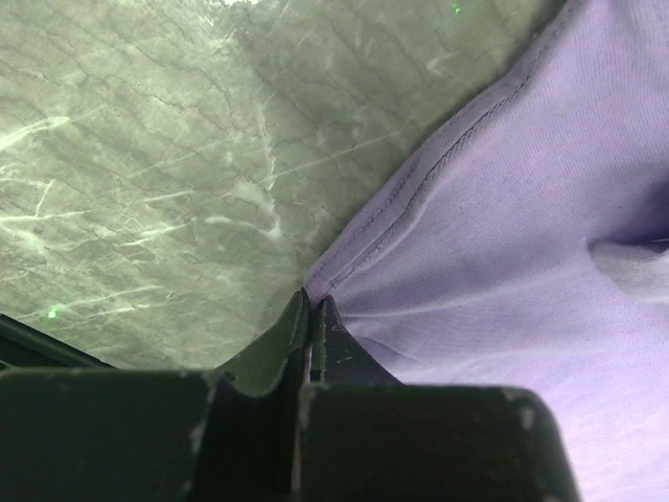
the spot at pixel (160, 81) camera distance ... 102 millimetres.
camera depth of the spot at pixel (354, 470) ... 29 millimetres.
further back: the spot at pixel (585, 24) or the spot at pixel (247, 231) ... The spot at pixel (247, 231).
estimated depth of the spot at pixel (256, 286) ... 153 millimetres.
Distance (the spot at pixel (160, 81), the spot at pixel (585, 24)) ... 100 millimetres.
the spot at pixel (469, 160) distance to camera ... 112 millimetres.
